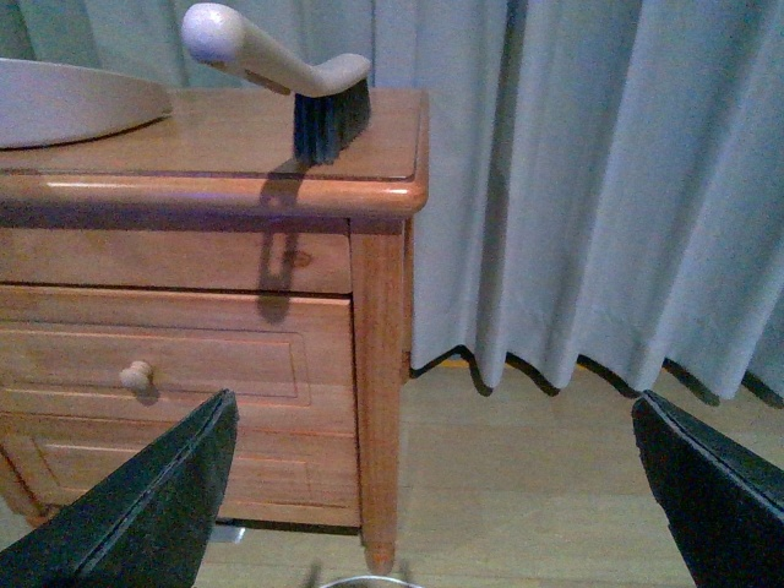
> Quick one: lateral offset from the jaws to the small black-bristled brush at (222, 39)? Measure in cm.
7.2 centimeters left
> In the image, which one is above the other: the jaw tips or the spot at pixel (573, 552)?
the jaw tips
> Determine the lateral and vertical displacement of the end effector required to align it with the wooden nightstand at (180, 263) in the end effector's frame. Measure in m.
0.168 meters left / 0.090 meters down
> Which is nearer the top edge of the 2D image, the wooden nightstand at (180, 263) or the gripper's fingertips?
the wooden nightstand at (180, 263)
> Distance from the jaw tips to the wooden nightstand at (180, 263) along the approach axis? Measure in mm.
254 millimeters
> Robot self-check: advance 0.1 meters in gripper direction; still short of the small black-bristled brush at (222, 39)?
yes
